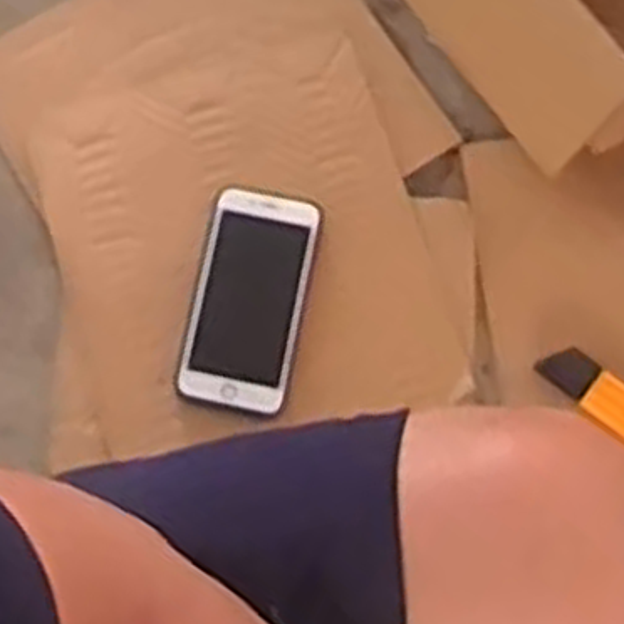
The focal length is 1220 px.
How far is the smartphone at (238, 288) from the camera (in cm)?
86.1
